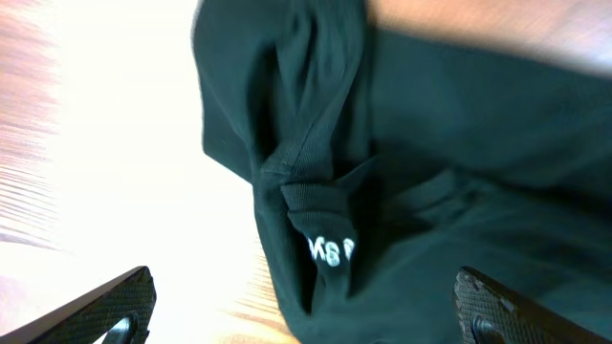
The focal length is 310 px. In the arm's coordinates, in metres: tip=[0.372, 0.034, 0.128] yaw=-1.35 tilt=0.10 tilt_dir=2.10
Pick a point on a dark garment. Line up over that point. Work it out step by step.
Dark garment: pixel (417, 148)
Going straight down, the gripper lands at: (324, 135)
Gap right in the picture ≈ 0.066 m
Gap up in the picture ≈ -0.012 m
Picture right, in the arm's axes = (cos(yaw), sin(yaw)) = (cos(-1.35), sin(-1.35)) = (0.219, -0.976)
Picture up, in the arm's axes = (-sin(yaw), cos(yaw)) = (0.976, 0.219)
Move = gap right × picture right + gap up × picture up = 0.066 × (0.219, -0.976) + (-0.012) × (0.976, 0.219) = (0.003, -0.067) m
New position = tip + move = (0.372, 0.034) + (0.003, -0.067) = (0.375, -0.033) m
Length of the move = √(0.003² + (-0.067)²) = 0.067 m
Lined up before the move (within 0.02 m)? 0.067 ≥ 0.02, so no
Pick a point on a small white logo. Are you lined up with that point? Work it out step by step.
Small white logo: pixel (323, 249)
Going straight down, the gripper lands at: (324, 135)
Gap right in the picture ≈ 0.004 m
Gap up in the picture ≈ -0.087 m
Picture right, in the arm's axes = (cos(yaw), sin(yaw)) = (cos(-1.35), sin(-1.35)) = (0.219, -0.976)
Picture up, in the arm's axes = (-sin(yaw), cos(yaw)) = (0.976, 0.219)
Move = gap right × picture right + gap up × picture up = 0.004 × (0.219, -0.976) + (-0.087) × (0.976, 0.219) = (-0.084, -0.023) m
New position = tip + move = (0.372, 0.034) + (-0.084, -0.023) = (0.288, 0.011) m
Length of the move = √((-0.084)² + (-0.023)²) = 0.087 m
Lined up (within 0.02 m)? 0.087 ≥ 0.02, so no
